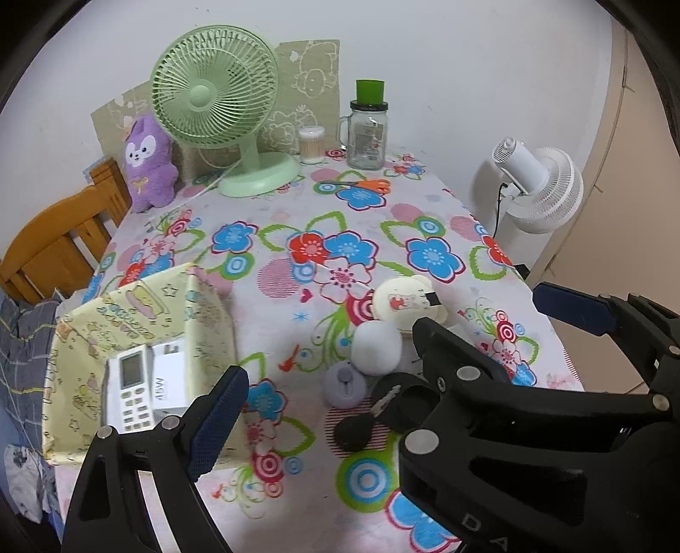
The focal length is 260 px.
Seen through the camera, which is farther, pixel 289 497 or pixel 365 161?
pixel 365 161

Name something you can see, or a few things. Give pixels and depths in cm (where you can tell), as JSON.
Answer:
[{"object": "swab tub", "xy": [312, 144], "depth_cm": 46.8}, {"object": "purple plush", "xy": [148, 161], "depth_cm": 36.5}, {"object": "glass jar", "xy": [367, 132]}, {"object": "wooden chair", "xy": [55, 246]}, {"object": "green desk fan", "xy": [216, 98], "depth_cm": 24.6}, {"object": "yellow patterned box", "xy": [208, 323], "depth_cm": 18.3}]

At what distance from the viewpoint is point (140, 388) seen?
0.19 m

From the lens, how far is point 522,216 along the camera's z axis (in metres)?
0.57

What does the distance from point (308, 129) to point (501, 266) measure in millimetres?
446

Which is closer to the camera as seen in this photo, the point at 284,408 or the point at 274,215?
the point at 284,408

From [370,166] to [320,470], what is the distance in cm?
49.7

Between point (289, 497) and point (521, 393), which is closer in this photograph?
point (521, 393)

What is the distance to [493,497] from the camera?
0.03 m

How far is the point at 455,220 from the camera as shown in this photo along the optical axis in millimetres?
379

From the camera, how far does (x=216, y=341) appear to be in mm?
190

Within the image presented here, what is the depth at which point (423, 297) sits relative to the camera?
0.27 metres

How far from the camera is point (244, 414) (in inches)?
8.17

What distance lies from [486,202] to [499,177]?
0.11 meters

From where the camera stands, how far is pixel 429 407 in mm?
208

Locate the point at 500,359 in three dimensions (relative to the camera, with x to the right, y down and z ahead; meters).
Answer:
(0.168, 0.066, 0.236)

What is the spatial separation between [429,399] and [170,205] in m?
0.57

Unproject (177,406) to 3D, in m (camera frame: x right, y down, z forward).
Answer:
(-0.139, 0.092, 0.174)
